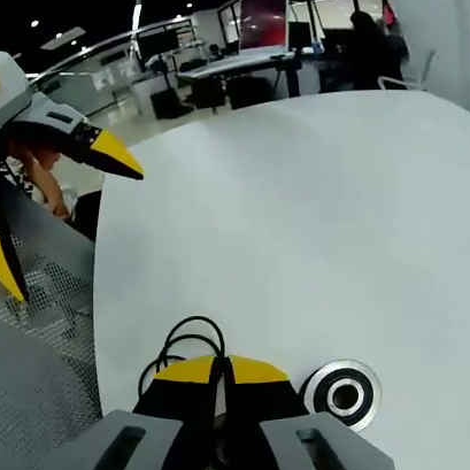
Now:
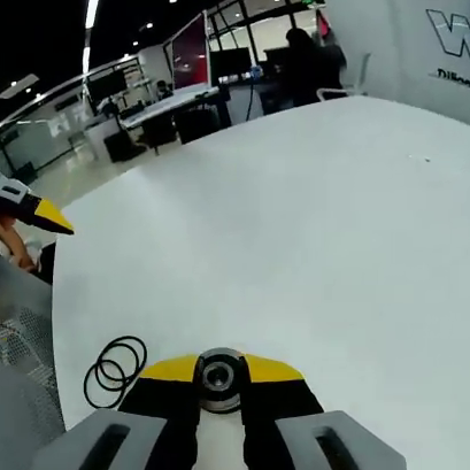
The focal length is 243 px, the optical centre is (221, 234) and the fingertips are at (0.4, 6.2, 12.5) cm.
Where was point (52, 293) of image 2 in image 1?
[95, 251]
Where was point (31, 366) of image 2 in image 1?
[61, 337]
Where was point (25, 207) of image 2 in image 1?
[78, 139]
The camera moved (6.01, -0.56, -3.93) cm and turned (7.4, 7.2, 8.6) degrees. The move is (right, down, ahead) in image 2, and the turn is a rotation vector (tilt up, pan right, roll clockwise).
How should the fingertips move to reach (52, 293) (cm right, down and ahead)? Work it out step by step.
In image 1: (95, 251)
Lens distortion: too large to triangulate
Depth: about 24.8 cm
Right of the camera: about -21.5 cm
Down from the camera: about 7.5 cm
Offset = (right, down, depth) - fingertips = (-21.5, 7.5, 24.8) - (0.4, 6.2, 12.5) = (-21.9, 1.3, 12.3) cm
Between the fingers? no
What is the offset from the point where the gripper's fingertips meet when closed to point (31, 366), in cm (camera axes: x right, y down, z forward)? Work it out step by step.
In image 1: (61, 337)
Lens distortion: too large to triangulate
Depth: about 16.4 cm
Right of the camera: about -19.5 cm
Down from the camera: about 13.5 cm
Offset = (right, down, depth) - fingertips = (-19.5, 13.5, 16.4) - (0.4, 6.2, 12.5) = (-19.9, 7.3, 3.9) cm
Between the fingers? no
